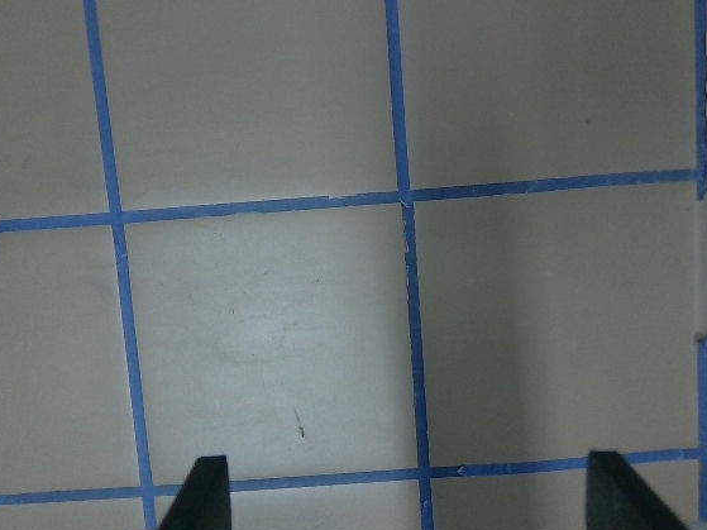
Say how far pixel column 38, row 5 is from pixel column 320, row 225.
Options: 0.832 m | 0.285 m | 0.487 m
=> 0.285 m
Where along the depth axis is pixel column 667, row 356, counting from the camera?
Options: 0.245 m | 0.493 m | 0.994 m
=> 0.493 m
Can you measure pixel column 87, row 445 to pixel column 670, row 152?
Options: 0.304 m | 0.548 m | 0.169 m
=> 0.548 m
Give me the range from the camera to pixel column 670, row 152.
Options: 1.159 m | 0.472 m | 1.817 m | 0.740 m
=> 0.472 m
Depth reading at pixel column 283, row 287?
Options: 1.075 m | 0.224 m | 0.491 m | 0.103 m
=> 0.491 m
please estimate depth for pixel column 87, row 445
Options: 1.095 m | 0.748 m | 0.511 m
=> 0.511 m
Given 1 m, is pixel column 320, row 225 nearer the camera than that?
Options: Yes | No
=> Yes
